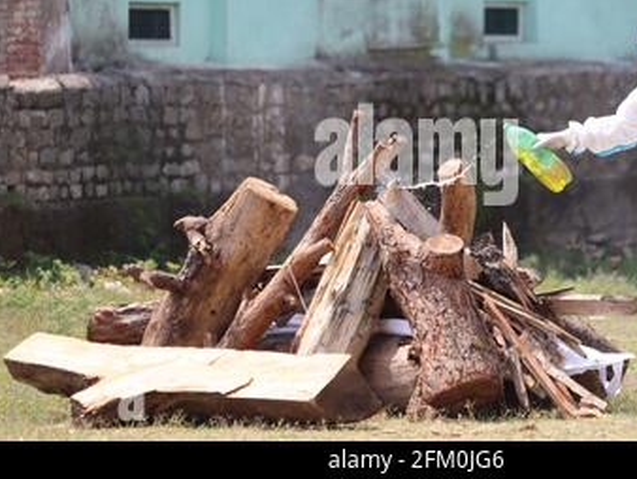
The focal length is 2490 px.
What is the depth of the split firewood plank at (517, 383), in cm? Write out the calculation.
Edge pixels: (512, 347), (525, 411)
Physical size ≈ 35.5 cm
Size in pixels = √((525 - 512)² + (411 - 347)²) = 65 px
Distance from the camera = focal length × physical size / size in pixels = 2490 × 35.5 / 65 = 1359.9 cm
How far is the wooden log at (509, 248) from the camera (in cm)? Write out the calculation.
Edge pixels: (506, 223), (511, 268)
Physical size ≈ 28.0 cm
Size in pixels = √((511 - 506)² + (268 - 223)²) = 45 px
Distance from the camera = focal length × physical size / size in pixels = 2490 × 28.0 / 45 = 1549.3 cm
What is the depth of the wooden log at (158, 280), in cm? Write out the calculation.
Edge pixels: (124, 272), (185, 284)
Physical size ≈ 36.4 cm
Size in pixels = √((185 - 124)² + (284 - 272)²) = 62 px
Distance from the camera = focal length × physical size / size in pixels = 2490 × 36.4 / 62 = 1461.9 cm
